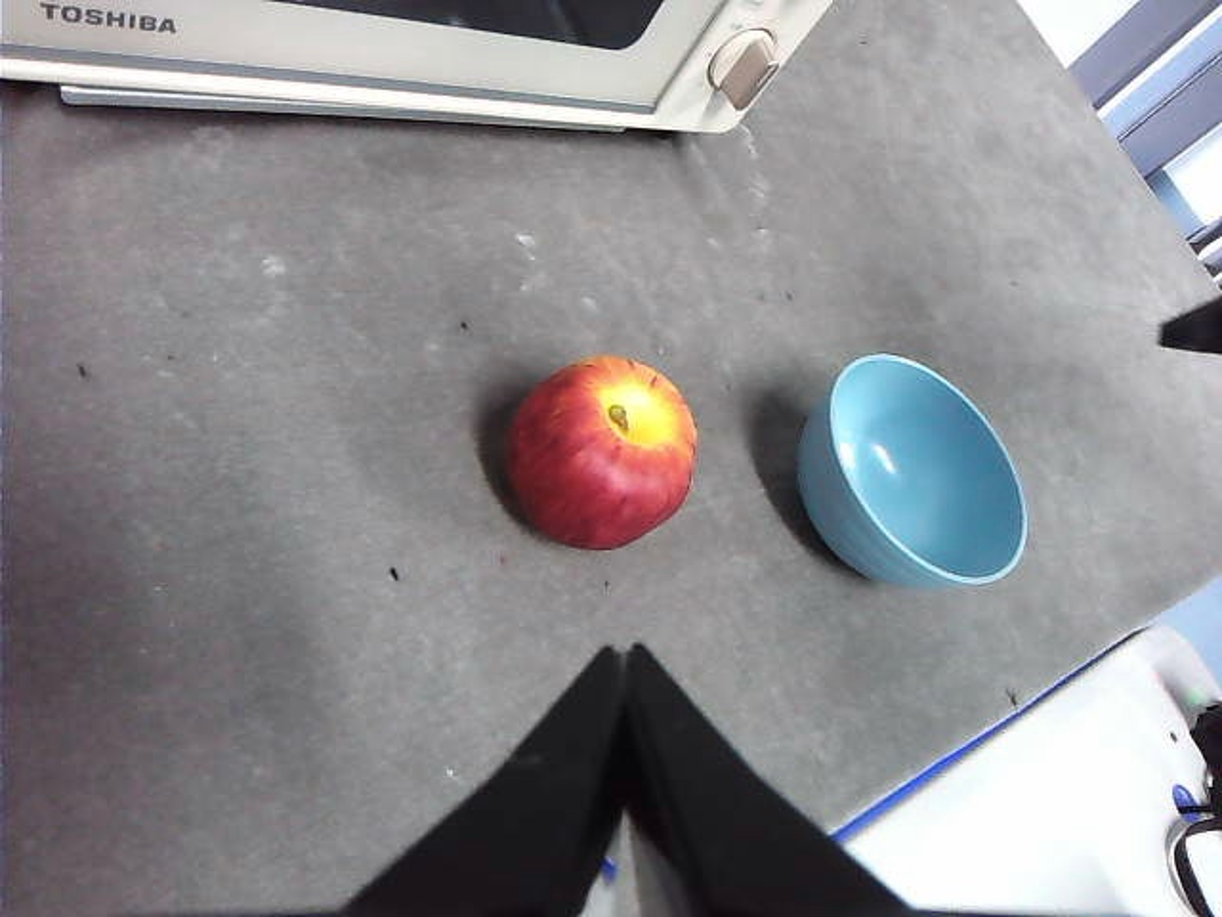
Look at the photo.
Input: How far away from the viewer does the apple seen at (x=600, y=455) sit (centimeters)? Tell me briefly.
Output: The depth of the apple seen at (x=600, y=455) is 31.6 centimeters.
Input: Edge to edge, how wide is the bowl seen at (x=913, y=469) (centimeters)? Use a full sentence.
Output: The real width of the bowl seen at (x=913, y=469) is roughly 11.1 centimeters.
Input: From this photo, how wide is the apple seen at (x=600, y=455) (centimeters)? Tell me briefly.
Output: The apple seen at (x=600, y=455) has a width of 7.5 centimeters.
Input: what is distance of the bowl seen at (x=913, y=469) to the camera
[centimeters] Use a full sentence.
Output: The estimated depth of the bowl seen at (x=913, y=469) from the camera is 47.3 centimeters.
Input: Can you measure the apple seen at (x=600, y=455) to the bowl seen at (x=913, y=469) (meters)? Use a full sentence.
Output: The distance separating the apple seen at (x=600, y=455) and the bowl seen at (x=913, y=469) is roughly 0.228 meters.
